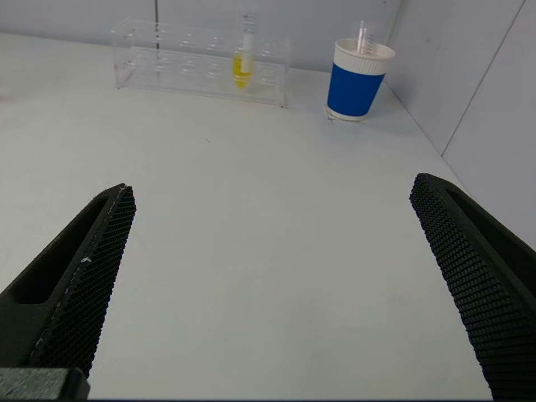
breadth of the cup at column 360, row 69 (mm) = 63
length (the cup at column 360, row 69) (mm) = 89
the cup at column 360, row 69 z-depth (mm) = 456
